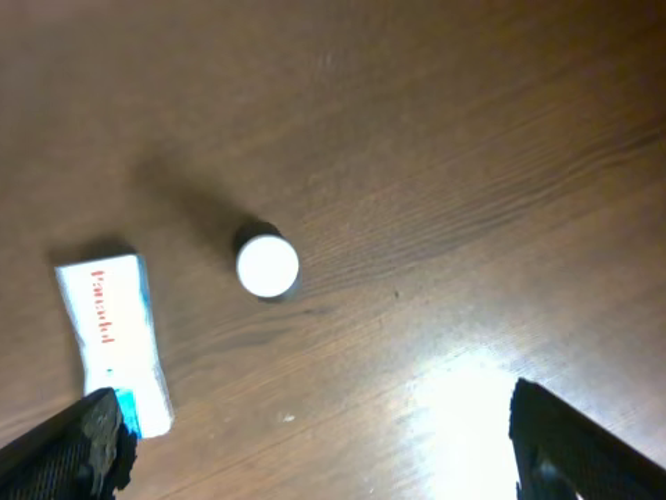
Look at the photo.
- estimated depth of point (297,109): 13 inches
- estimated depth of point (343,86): 13 inches
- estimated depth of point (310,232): 13 inches
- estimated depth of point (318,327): 13 inches
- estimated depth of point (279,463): 13 inches
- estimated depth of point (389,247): 14 inches
